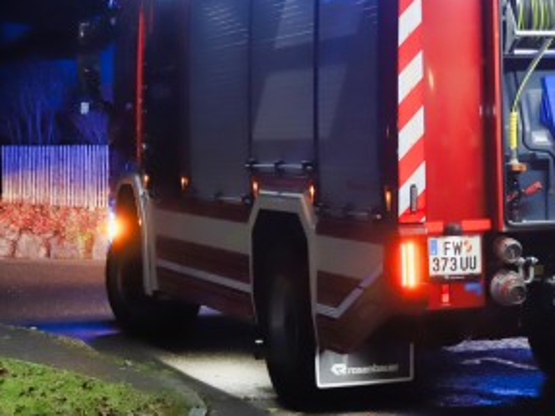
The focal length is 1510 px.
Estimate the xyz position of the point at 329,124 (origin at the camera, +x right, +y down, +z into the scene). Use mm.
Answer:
(298, -476, 8624)

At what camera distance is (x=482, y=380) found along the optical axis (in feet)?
32.6

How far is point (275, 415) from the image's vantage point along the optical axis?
9075 mm

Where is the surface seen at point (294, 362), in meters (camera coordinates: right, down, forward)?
(0.11, 0.93, 9.09)

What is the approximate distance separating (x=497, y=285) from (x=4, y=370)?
3.75 m

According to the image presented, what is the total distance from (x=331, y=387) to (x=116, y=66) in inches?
171

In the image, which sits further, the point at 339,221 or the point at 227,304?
the point at 227,304

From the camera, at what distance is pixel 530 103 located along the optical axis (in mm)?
8351

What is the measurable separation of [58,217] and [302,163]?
42.3 ft

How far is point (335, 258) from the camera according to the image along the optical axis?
8465 mm

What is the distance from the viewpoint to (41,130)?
89.4 feet

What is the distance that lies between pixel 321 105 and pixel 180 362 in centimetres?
337

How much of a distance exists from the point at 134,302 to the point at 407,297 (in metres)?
5.42

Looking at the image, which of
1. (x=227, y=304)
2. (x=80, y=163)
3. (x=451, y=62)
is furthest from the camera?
(x=80, y=163)

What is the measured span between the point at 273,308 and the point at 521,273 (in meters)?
1.99

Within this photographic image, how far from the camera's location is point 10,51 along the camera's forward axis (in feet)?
126

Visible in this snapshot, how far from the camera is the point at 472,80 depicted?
7968 mm

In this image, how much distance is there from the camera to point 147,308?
1276 cm

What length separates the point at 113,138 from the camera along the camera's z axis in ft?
42.0

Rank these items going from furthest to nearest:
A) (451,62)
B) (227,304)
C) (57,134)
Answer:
(57,134), (227,304), (451,62)

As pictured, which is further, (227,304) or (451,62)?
(227,304)

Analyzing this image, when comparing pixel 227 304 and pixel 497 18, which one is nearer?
pixel 497 18

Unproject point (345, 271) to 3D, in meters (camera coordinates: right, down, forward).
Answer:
(0.37, 0.35, 8.33)
